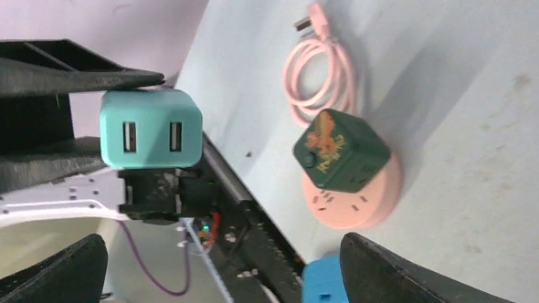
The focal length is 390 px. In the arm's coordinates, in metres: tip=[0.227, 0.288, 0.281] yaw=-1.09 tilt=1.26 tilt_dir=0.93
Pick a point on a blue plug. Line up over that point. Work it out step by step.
Blue plug: pixel (149, 119)
Going straight down, the gripper lands at: (499, 244)
Error right in the image ≈ -0.013 m
Error up in the image ≈ 0.047 m
Image right, in the arm's axes = (cos(yaw), sin(yaw)) = (cos(-1.09), sin(-1.09)) = (0.462, -0.887)
Image up, in the arm's axes = (-sin(yaw), cos(yaw)) = (0.887, 0.462)
Move = error right * image right + error up * image up = -0.013 * (0.462, -0.887) + 0.047 * (0.887, 0.462) = (0.036, 0.033) m
New position = tip + move = (0.227, 0.288) + (0.036, 0.033) = (0.263, 0.321) m
Length of the move = sqrt(0.036^2 + 0.033^2) = 0.049 m
Lined up already (within 0.02 m)? 0.049 >= 0.02, so no
